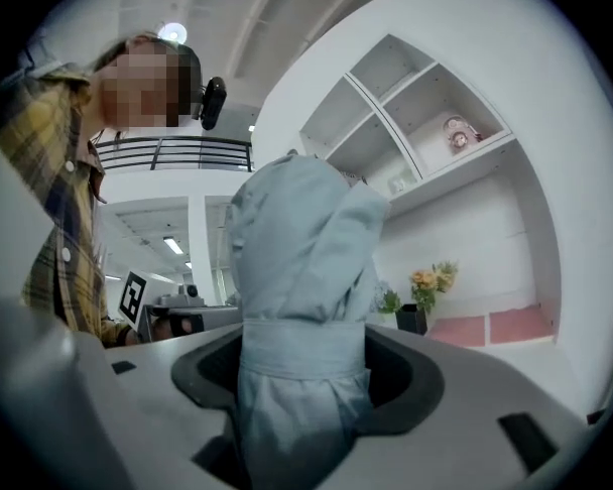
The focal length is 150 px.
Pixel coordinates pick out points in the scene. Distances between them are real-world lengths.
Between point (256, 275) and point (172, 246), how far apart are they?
12.104 ft

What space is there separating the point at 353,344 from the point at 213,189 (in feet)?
7.46

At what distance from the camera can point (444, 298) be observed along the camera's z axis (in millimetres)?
473

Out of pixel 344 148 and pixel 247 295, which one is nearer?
pixel 247 295

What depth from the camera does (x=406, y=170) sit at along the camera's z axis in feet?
1.44

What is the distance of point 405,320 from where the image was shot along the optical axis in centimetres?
46.0

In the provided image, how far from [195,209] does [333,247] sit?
209.3 centimetres

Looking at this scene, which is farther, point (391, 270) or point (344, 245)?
point (391, 270)

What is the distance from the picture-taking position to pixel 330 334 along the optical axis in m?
0.07

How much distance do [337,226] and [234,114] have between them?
440.8cm

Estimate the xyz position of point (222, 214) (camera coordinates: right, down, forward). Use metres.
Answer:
(-1.506, -0.554, 2.495)

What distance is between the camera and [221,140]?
2.19 meters

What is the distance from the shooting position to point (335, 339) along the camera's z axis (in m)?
0.07

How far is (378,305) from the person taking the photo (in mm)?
455

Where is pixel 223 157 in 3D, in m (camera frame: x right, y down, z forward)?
(-1.402, -1.478, 2.183)

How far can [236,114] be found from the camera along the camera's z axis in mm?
2766

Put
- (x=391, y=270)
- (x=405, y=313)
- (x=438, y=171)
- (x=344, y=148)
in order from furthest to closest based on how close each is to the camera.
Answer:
(x=391, y=270) → (x=344, y=148) → (x=405, y=313) → (x=438, y=171)
